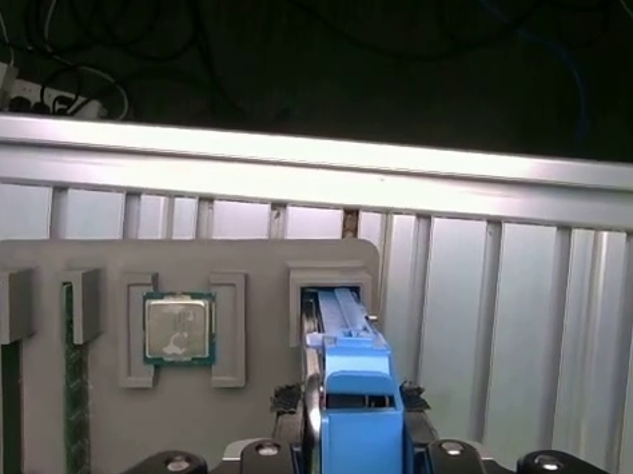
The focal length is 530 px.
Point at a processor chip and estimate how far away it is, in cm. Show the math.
Position in the image: (178, 318)
Opposite edges: (144, 328), (213, 328)
Span in the image = 213 - 144 = 69 px
True span: about 3.5 cm
Distance = focal length * true span / span in the image = 530 * 3.5 / 69 = 26.9 cm
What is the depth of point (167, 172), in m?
0.289
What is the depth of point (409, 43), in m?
1.110
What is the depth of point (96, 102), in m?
1.098
